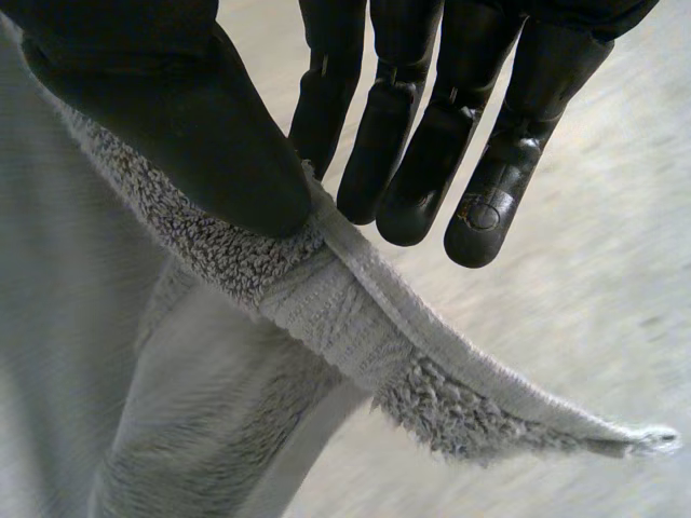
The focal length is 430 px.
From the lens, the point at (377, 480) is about 21 inches away.
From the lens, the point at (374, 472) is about 21 inches away.
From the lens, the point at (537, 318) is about 23 inches away.
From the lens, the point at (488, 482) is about 21 inches away.
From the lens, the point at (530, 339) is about 23 inches away.
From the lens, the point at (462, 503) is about 21 inches away.
